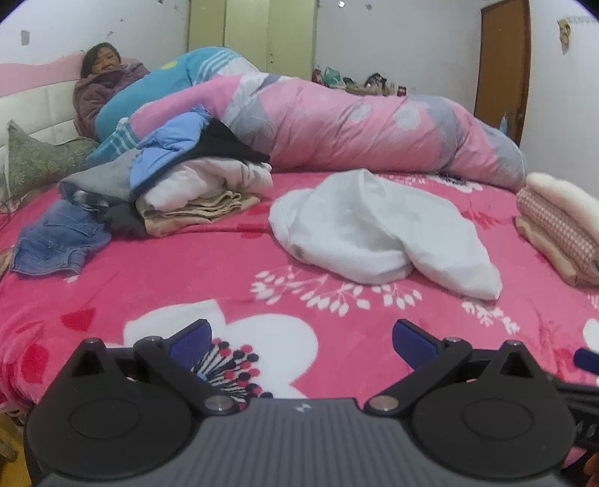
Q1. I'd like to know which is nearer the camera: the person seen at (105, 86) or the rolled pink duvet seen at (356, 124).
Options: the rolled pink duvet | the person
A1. the rolled pink duvet

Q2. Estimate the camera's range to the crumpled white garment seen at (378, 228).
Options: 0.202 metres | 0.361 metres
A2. 0.361 metres

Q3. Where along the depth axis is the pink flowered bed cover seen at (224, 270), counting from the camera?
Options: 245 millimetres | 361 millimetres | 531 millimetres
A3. 361 millimetres

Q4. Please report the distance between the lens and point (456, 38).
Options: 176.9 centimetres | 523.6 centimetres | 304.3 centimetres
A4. 176.9 centimetres

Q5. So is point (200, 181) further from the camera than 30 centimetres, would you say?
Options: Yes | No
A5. Yes

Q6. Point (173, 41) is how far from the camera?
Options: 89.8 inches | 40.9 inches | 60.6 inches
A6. 60.6 inches

